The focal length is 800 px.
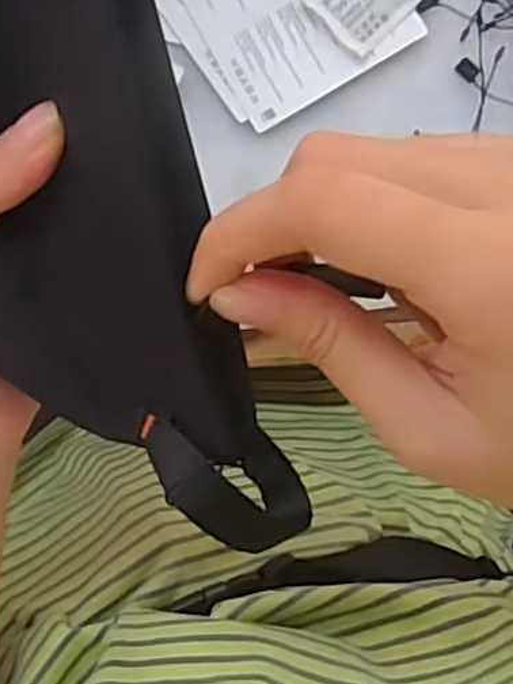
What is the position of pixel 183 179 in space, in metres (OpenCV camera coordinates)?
(-0.019, -0.039, 0.194)

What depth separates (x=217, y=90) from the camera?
1.233 feet

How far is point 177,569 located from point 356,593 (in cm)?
7.0

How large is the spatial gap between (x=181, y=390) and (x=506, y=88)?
265mm

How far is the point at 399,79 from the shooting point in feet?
1.275

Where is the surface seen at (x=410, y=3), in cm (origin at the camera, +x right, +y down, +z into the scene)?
(6.7, -15.4, 38.0)

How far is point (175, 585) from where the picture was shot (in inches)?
12.41

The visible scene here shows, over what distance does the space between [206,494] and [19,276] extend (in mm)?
79

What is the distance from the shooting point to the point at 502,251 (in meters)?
0.152

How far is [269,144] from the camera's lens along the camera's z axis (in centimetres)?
38.3

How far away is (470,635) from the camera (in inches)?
11.74

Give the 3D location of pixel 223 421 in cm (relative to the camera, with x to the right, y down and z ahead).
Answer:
(-0.9, 2.0, 19.9)

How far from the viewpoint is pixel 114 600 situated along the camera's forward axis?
12.38 inches

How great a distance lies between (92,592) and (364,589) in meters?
0.109

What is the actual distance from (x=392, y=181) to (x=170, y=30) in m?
0.248

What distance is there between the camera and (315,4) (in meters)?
0.376

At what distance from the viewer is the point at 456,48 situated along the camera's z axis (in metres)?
0.389
